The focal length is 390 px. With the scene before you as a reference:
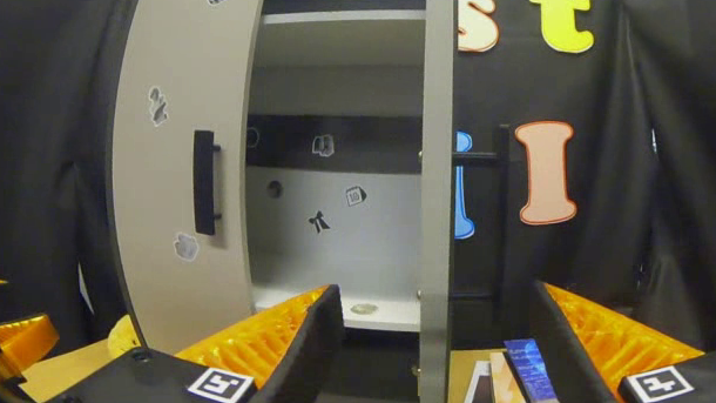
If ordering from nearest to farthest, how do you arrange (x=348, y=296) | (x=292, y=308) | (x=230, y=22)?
(x=292, y=308) → (x=230, y=22) → (x=348, y=296)

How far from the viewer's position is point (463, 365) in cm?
74.0

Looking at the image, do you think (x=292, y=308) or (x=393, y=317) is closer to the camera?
(x=292, y=308)

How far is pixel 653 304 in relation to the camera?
0.655m

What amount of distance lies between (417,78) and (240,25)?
0.338 metres

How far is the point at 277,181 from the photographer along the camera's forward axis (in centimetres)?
69.8

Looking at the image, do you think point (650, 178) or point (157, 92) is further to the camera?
point (650, 178)

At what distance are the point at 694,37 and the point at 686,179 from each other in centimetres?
33.8

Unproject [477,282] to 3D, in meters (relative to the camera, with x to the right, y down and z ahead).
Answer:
(0.250, 0.209, 0.781)

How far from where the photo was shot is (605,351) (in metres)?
0.085

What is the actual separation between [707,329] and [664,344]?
2.548ft

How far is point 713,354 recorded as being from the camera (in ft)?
0.187

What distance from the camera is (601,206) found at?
0.731 m

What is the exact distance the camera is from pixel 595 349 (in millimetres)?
88

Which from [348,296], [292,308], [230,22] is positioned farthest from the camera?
[348,296]

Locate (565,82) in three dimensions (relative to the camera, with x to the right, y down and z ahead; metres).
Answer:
(0.463, -0.293, 0.709)

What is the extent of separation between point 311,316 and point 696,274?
81.6 cm

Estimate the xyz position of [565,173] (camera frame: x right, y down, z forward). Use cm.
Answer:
(45.2, -5.7, 73.5)

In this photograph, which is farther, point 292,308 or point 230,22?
point 230,22

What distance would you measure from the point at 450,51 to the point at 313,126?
52.3 centimetres

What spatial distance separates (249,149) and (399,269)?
1.228ft

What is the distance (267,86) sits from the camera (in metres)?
0.663

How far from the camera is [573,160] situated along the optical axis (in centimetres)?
73.0
